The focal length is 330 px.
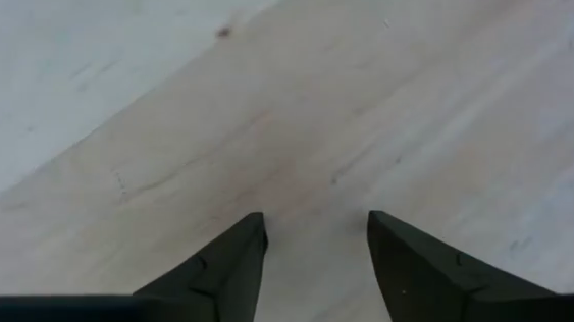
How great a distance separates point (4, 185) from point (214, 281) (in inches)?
3.44

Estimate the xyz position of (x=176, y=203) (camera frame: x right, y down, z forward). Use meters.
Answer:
(-0.036, 0.014, 0.108)

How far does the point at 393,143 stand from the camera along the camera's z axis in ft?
0.374

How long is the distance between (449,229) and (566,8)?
89 millimetres

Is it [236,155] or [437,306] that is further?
[236,155]

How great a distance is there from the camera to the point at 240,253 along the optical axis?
7.5cm

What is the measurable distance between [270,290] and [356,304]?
3.0cm

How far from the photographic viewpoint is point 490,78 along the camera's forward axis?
0.383 feet

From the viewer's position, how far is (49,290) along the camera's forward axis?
10.4 cm

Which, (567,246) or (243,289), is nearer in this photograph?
(243,289)

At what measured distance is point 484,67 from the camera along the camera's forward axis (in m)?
0.116

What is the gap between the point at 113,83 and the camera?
0.105 metres

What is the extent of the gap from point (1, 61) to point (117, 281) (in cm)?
7.9

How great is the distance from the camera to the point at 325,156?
0.367 feet

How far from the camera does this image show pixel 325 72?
111 millimetres

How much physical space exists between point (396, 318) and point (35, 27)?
138 millimetres

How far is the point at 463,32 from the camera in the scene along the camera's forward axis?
0.379ft

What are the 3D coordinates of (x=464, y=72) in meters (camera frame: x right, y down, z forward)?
(0.062, -0.031, 0.116)

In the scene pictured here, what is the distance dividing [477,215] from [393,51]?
65mm

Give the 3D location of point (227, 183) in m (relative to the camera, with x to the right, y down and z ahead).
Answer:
(-0.020, 0.008, 0.109)

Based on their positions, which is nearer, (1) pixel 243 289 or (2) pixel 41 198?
(1) pixel 243 289
